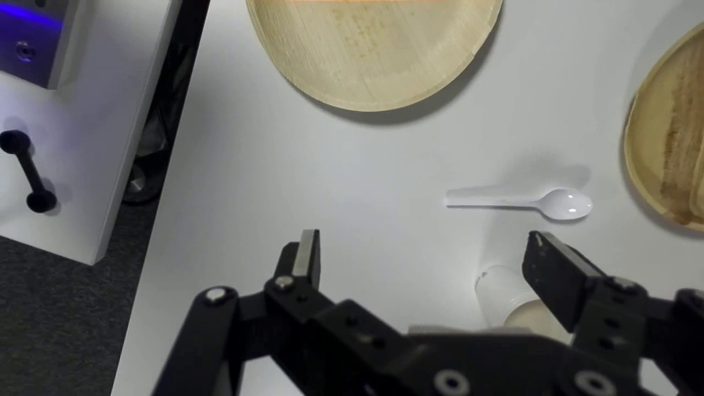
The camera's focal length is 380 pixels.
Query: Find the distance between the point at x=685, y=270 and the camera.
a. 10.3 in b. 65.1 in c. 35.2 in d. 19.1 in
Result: d
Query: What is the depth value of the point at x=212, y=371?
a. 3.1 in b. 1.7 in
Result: a
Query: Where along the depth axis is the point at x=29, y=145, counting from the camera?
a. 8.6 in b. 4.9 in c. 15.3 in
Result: c
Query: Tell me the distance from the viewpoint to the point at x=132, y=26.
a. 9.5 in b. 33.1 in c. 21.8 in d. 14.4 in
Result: d
